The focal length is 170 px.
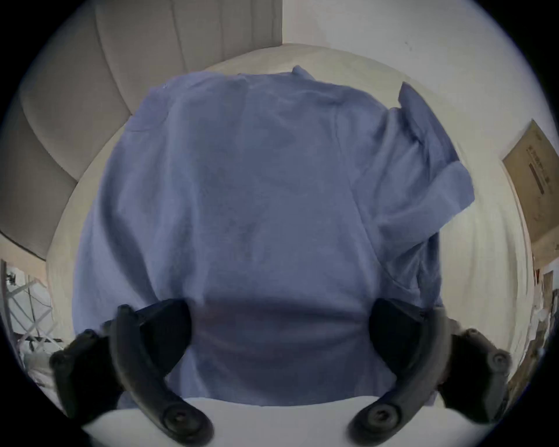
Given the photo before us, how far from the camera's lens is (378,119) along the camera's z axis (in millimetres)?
119

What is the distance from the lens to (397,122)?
122 mm

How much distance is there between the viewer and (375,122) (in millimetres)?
117

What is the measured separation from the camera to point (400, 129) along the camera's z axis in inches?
4.73

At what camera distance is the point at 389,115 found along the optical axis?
12.3 centimetres

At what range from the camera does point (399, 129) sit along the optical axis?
12.1cm
